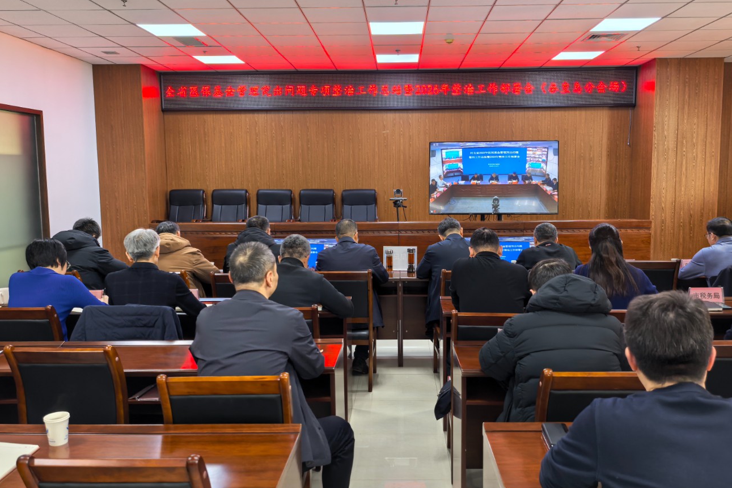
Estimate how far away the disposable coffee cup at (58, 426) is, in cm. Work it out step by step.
Edges: (56, 411), (56, 446)
Actual size ≈ 11.0 cm
Apparent size = 446 - 411 = 35 px
Focal length ≈ 630 px
Depth = focal length * actual size / apparent size = 630 * 11.0 / 35 = 198.0 cm
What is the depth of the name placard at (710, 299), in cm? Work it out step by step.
Edges: (689, 295), (724, 295)
Actual size ≈ 23.4 cm
Apparent size = 724 - 689 = 35 px
Depth = focal length * actual size / apparent size = 630 * 23.4 / 35 = 421.2 cm
